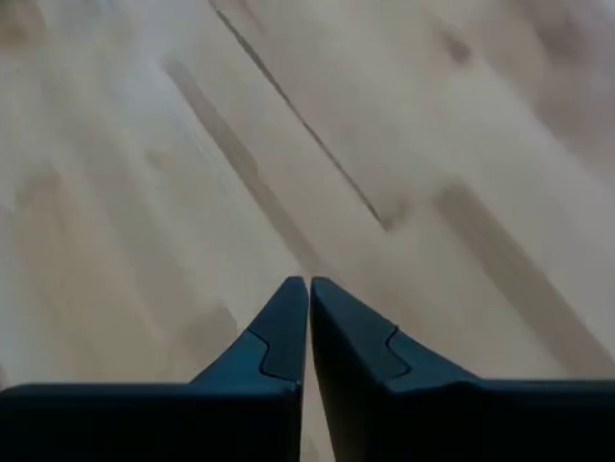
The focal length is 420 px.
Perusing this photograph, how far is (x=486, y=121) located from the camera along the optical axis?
0.208 metres

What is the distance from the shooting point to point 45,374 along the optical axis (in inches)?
8.91

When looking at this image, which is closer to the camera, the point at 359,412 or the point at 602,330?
the point at 359,412

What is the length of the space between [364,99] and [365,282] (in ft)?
0.309

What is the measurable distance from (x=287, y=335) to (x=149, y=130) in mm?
200

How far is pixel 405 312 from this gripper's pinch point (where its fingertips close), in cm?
10.5

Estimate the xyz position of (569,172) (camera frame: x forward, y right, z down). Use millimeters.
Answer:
(200, 120, -27)

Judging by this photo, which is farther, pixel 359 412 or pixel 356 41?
pixel 356 41

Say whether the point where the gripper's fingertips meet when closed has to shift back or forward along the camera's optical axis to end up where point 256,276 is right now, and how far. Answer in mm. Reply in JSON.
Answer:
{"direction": "forward", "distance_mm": 106}

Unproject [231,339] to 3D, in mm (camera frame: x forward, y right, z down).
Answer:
(214, -40, 56)

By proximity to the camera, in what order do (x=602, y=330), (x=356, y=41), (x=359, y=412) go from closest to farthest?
(x=359, y=412) < (x=602, y=330) < (x=356, y=41)

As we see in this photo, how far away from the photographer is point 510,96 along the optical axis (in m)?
0.208

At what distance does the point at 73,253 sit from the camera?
0.763 ft

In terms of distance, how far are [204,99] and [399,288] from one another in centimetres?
14.7

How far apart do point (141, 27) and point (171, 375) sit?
20.4 centimetres

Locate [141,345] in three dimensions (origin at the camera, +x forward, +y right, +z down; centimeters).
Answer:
(22.0, -9.1, 6.2)

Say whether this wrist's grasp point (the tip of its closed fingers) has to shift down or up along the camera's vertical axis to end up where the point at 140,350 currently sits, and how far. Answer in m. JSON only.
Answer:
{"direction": "down", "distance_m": 0.047}

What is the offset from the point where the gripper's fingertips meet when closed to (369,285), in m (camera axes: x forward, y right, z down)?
(0.097, 0.028, 0.009)

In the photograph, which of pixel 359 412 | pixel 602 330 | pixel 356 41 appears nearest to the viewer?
pixel 359 412

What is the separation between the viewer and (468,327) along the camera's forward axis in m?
0.198

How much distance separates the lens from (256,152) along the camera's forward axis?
0.734ft

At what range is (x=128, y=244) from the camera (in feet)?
0.749

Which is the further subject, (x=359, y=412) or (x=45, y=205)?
(x=45, y=205)

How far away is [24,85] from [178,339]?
0.629ft

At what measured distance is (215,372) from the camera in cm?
6.0

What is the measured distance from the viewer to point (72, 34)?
0.823 ft

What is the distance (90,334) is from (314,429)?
5.23 inches
